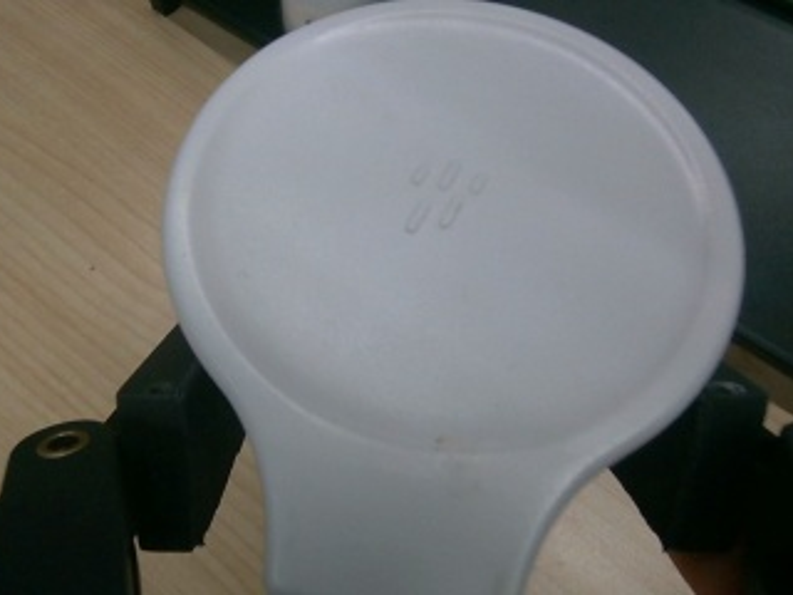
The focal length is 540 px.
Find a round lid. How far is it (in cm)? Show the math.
Pixel: (452, 249)
Endpoints: (213, 376), (735, 200)
Span in pixels = √((735 − 213)² + (376 − 200)²) = 551 px
True span ≈ 7.1 cm
Distance from the camera = focal length × true span ÷ span in pixels = 540 × 7.1 ÷ 551 = 7.0 cm
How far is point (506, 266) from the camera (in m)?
0.07
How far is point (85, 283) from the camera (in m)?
0.20
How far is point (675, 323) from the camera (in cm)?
6.6
